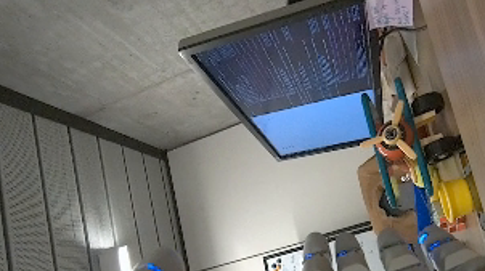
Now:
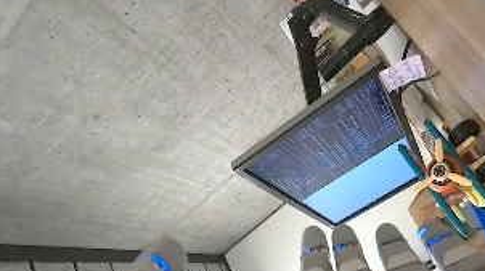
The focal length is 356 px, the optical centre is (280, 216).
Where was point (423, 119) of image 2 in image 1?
[395, 75]
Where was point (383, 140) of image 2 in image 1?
[349, 83]
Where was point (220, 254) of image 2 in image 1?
[163, 149]
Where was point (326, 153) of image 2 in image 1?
[288, 73]
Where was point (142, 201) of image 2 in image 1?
[83, 58]
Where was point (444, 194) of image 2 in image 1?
[387, 160]
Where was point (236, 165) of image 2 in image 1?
[184, 46]
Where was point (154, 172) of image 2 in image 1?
[104, 29]
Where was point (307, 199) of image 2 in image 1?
[257, 118]
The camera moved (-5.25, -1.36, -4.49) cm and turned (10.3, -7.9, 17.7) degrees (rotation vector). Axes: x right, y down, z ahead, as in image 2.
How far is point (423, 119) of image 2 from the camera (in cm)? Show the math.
In image 1: (395, 75)
Lens distortion: small, but non-square pixels can throw off triangulation
Estimated depth ~ 106.3 cm
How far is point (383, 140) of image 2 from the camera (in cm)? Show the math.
In image 1: (349, 83)
Lens distortion: small, but non-square pixels can throw off triangulation
Estimated depth ~ 89.4 cm
